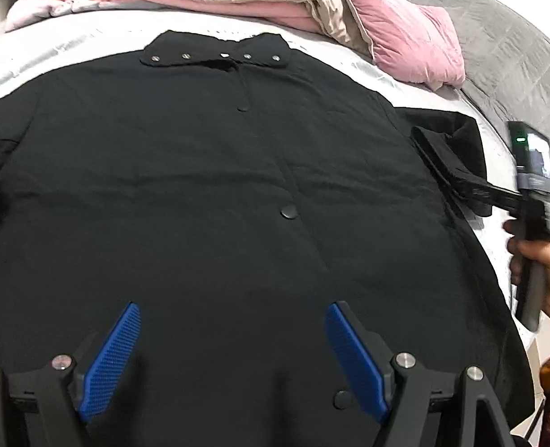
Now determine: point x=301, y=291 or point x=34, y=50, which is farther from the camera?
=> Point x=34, y=50.
From where this photo was taken, how far away is point x=185, y=262? [inches] Roughly is fine.
=> ~6 inches.
What depth would a depth sensor at the camera report for point x=296, y=400? [inches] Roughly is fine.
=> ~6 inches.
What distance separates point x=134, y=145 from the camera? [inches] Roughly is fine.
=> ~8 inches.
the depth at point x=169, y=99? [inches] Roughly is fine.
=> ~10 inches.
Depth estimate for point x=42, y=117, please. [inches] Roughly is fine.
=> ~7 inches.
How far apart, point to point, are point x=301, y=291 and point x=169, y=99? [inches] Roughly is fine.
=> ~9 inches.
